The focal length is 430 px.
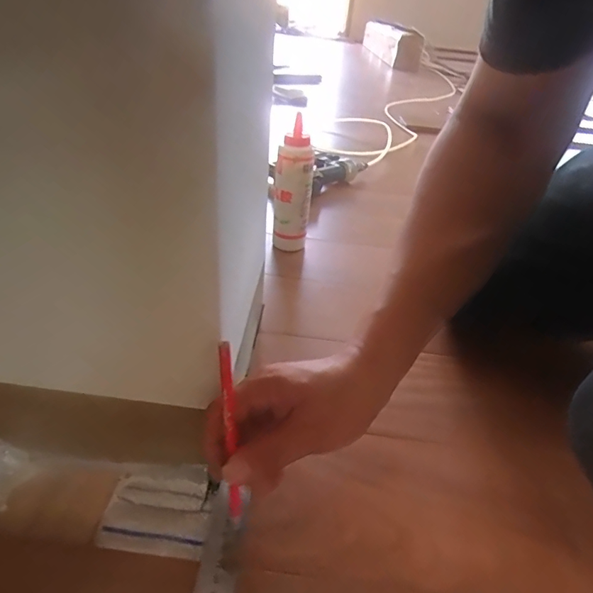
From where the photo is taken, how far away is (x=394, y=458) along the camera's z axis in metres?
0.403

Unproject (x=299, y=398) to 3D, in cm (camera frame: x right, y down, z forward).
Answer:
(0.2, 6.8, 28.3)

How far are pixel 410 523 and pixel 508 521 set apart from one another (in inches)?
3.48

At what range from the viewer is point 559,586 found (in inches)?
12.92

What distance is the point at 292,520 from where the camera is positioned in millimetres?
348

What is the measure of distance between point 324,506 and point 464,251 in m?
0.242

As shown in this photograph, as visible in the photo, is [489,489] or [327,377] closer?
[327,377]

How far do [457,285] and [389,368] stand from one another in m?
0.093

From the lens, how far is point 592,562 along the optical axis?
0.346 metres

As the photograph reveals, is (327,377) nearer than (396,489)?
Yes

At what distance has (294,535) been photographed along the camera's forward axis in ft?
1.113

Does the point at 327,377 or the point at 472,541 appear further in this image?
the point at 472,541

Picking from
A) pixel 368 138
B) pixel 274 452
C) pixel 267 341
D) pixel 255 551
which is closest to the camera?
pixel 274 452

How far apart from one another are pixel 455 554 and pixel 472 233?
10.11 inches

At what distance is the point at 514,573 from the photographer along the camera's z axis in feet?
1.091

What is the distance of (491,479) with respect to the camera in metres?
0.401

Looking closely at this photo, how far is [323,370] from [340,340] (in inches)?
9.52

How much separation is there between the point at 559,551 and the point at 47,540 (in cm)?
40.9

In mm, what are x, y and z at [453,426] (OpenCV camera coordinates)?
(164, 136, 445)

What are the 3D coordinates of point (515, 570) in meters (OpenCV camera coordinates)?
(0.172, 0.215, 0.334)

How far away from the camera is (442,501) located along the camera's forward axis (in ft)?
1.223

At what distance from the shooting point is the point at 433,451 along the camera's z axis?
1.349ft

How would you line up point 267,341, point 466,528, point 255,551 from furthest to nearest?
point 267,341, point 466,528, point 255,551
